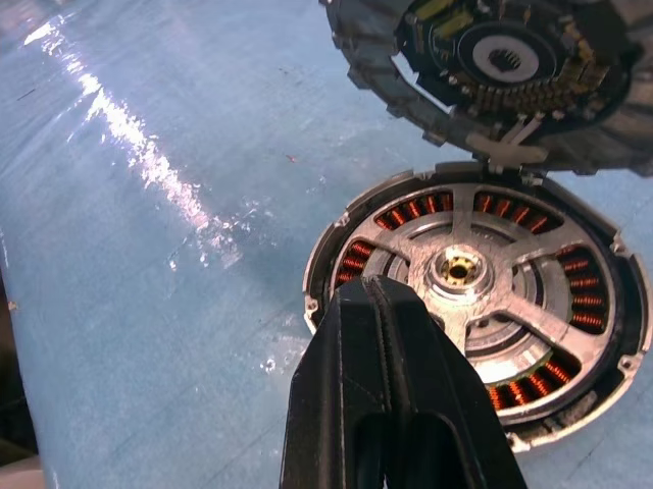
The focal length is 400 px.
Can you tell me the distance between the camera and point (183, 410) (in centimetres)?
15.7

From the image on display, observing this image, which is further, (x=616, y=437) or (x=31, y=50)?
(x=31, y=50)

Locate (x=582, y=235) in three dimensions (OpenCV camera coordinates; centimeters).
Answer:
(7.9, -0.3, 12.3)

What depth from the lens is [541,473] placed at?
12.1 centimetres

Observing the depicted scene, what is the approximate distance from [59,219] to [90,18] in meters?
0.32

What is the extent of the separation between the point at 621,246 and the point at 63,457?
213mm

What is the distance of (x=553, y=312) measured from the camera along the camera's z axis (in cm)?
11.6

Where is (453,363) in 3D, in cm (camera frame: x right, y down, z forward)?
(2.1, 1.9, 6.7)

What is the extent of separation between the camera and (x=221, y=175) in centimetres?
23.3

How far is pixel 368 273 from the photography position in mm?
138

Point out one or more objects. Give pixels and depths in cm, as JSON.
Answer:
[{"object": "spoked rotor", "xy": [459, 270], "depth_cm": 12.9}, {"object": "motor housing", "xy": [597, 337], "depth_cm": 10.7}, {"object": "lid", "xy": [501, 71], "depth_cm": 10.5}]

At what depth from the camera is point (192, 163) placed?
24.7cm

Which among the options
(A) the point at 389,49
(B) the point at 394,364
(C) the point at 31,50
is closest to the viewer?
(B) the point at 394,364

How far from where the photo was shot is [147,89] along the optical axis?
1.039ft

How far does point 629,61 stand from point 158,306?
18.9cm

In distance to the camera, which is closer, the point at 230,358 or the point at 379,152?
the point at 230,358

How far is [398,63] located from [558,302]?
85 millimetres

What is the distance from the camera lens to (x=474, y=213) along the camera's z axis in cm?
13.8
